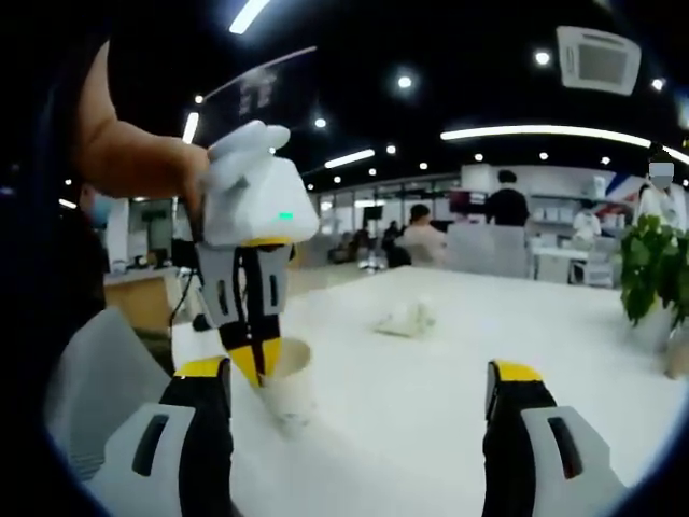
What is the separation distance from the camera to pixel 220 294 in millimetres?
154

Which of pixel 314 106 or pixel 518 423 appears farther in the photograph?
pixel 314 106

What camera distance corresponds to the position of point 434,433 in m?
0.201

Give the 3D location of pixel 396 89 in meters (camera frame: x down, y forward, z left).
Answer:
(-2.318, 2.391, -0.547)

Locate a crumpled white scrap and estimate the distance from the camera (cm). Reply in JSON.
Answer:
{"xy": [407, 316], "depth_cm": 45.9}

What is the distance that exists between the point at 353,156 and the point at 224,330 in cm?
499.3

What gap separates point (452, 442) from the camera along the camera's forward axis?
0.181 meters

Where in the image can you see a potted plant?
(651, 275)

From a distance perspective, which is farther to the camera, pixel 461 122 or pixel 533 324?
pixel 461 122

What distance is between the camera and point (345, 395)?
0.287 meters

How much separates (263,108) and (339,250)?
529.2cm

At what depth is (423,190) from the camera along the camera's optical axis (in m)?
5.365

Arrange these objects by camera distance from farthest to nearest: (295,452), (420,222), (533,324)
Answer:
(420,222) > (533,324) > (295,452)

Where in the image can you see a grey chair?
(97,366)

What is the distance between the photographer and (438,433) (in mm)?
200

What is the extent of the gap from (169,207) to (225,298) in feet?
22.335

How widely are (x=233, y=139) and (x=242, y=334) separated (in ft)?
0.471

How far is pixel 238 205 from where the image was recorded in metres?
0.107

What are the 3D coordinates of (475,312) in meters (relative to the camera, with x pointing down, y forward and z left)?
(0.141, 0.568, -0.334)

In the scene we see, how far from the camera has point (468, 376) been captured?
0.994 ft
